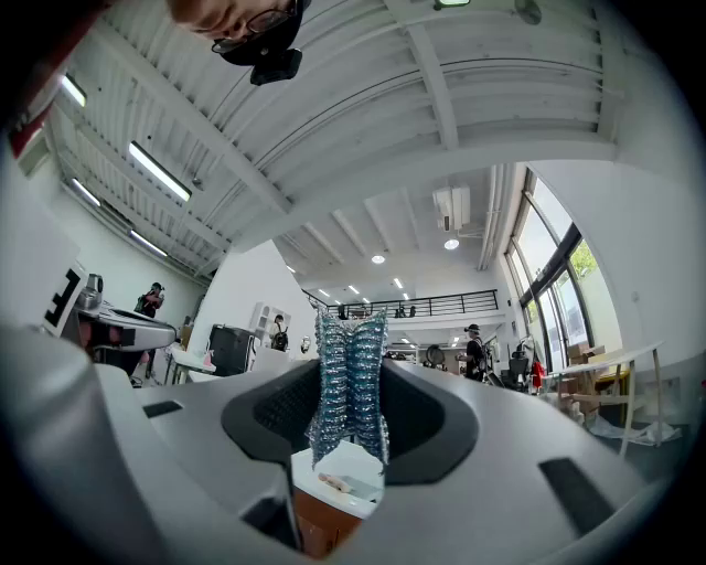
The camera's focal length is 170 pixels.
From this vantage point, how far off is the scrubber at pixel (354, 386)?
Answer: 0.07 m
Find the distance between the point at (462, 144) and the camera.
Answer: 0.94 m
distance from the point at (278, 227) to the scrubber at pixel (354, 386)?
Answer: 2.26 m
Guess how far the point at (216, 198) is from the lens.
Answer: 1.83 m
